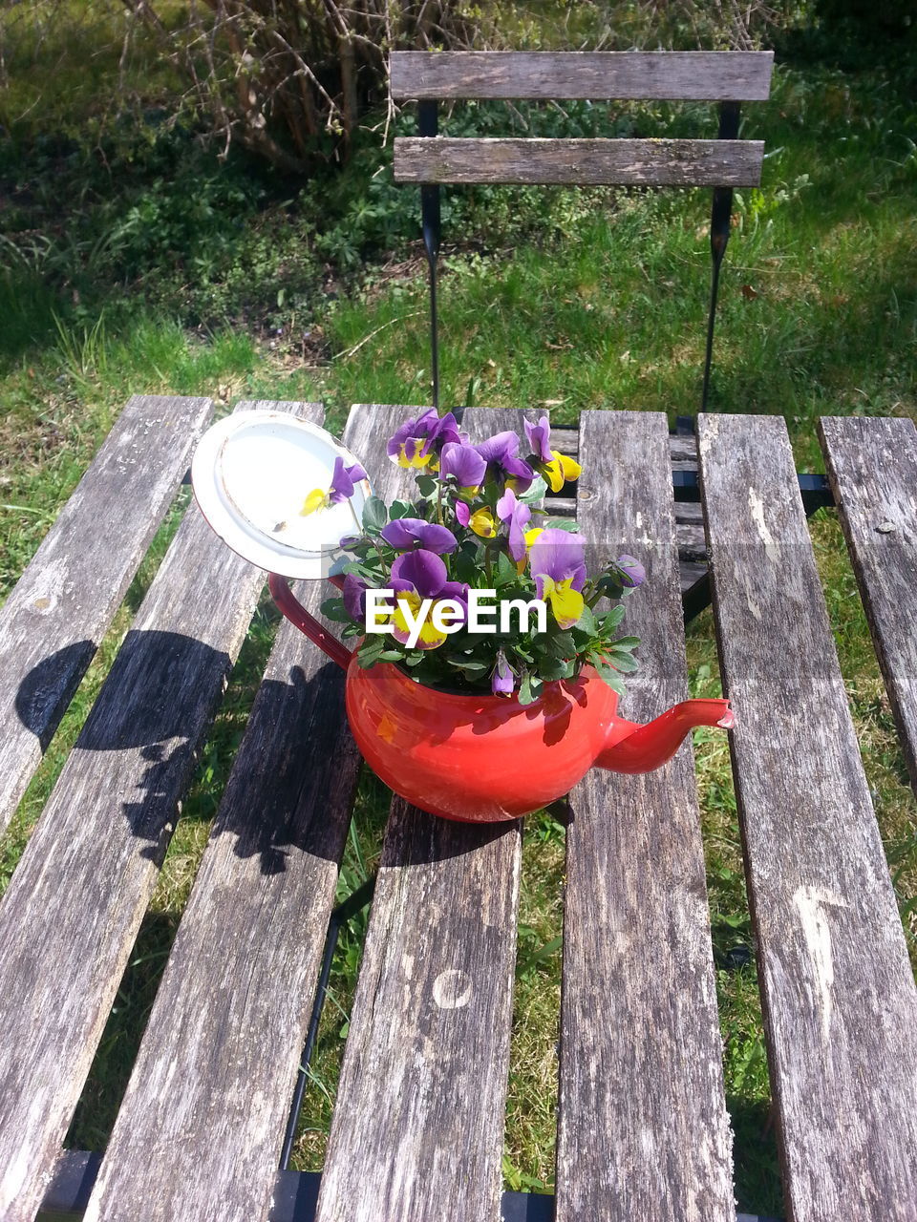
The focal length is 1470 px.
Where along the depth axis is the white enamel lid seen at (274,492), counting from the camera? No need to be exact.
0.87 metres
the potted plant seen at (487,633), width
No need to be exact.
0.23 metres
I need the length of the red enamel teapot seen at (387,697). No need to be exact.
0.29 metres
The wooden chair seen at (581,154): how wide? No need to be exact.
0.38 metres
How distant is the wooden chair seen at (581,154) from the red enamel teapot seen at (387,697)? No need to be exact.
0.83 metres
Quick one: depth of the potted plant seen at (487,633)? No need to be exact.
0.81 metres
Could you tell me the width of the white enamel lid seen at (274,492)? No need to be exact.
0.11 metres
